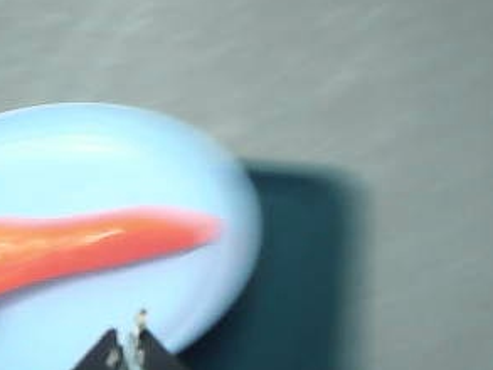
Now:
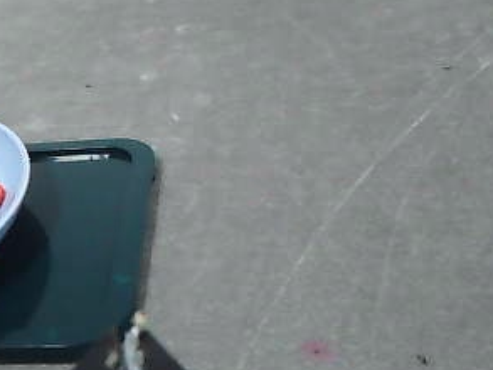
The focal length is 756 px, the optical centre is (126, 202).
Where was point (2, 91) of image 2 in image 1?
[189, 77]
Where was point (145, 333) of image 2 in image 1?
on the gripper
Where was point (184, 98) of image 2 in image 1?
[385, 113]
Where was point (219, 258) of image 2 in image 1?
[436, 334]
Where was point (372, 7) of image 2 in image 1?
out of view
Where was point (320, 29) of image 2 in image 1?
out of view
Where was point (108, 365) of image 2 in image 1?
on the gripper
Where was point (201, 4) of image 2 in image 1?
out of view
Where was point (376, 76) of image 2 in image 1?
out of view
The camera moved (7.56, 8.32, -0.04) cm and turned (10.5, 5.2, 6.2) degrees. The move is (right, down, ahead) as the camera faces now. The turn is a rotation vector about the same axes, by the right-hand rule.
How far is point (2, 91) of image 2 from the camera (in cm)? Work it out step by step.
Match in image 1: (189, 77)
Lens distortion: small
Corrected for the turn = (189, 77) rotated by (-10.5, -5.2, -6.2) degrees = (114, 214)
Parallax in y = 214 - 91 = 123 px
Pixels from centre = 214 - 202 = 12 px
Depth = (focal length × move down - pixels from centre × move ahead) / parallax = (756 × 8.32 - 12 × (-0.04)) / 123 = (6289.92 - (-0.48)) / 123 = 6290.4 / 123 = 51.1 cm
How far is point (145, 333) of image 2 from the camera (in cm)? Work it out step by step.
Match in image 1: it moves with the camera, so can't triangulate
Depth by eye ≈ 12.6 cm
